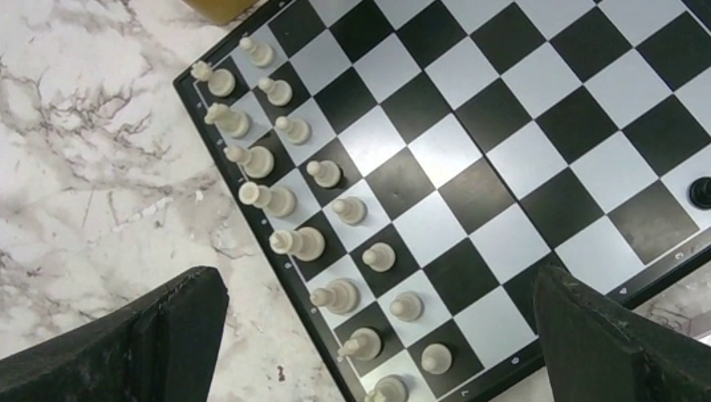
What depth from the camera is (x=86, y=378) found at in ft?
0.286

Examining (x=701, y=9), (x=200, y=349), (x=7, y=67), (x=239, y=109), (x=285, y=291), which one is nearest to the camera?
(x=200, y=349)

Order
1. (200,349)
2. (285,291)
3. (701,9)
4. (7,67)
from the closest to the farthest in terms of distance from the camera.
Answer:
(200,349) < (701,9) < (285,291) < (7,67)

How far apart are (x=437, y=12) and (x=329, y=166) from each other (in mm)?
110

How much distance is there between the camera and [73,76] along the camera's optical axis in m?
0.461

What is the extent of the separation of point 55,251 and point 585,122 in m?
0.382

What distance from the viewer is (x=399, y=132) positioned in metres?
0.334

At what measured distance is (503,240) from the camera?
0.303 metres

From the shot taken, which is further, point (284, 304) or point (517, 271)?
point (284, 304)

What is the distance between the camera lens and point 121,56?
44.5 cm

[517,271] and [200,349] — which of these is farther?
[517,271]

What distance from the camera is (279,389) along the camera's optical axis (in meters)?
0.358

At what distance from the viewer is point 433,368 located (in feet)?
0.981

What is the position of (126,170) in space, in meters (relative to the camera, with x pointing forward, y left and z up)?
(0.427, 0.164, 0.022)

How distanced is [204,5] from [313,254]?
0.184 metres

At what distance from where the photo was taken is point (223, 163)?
1.242ft

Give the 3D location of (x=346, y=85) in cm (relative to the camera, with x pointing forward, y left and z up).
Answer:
(35.1, 0.5, 7.0)

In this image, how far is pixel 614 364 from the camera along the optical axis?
91mm

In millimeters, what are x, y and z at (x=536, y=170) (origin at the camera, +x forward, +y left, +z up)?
(301, -97, 16)

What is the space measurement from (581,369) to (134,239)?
36.6 cm

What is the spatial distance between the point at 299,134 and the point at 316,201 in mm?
42

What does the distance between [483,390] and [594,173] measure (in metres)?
0.128

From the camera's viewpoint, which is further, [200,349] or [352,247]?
[352,247]
